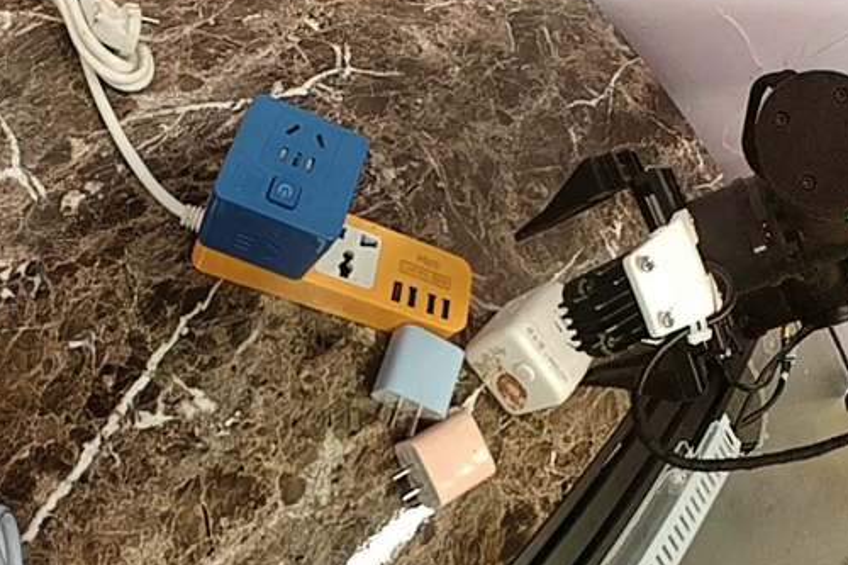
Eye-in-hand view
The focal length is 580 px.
If a robot correctly reported which side of the pink adapter the blue cube plug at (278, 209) is on, what did it report, left or right?
a) right
b) left

b

Reading the picture downward from its upper edge, which comes last, the pink adapter or the blue cube plug?
a) the blue cube plug
b) the pink adapter

b

With the origin at the pink adapter and x increasing to the right in the image, is the blue cube plug's x coordinate positive or negative?
a) positive
b) negative

b

